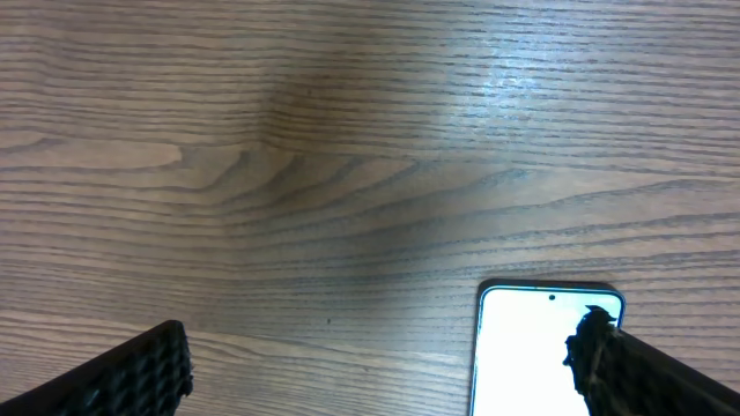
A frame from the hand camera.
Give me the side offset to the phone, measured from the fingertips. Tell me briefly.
Maybe 9.1cm right.
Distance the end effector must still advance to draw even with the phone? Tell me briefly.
Approximately 9.4cm.
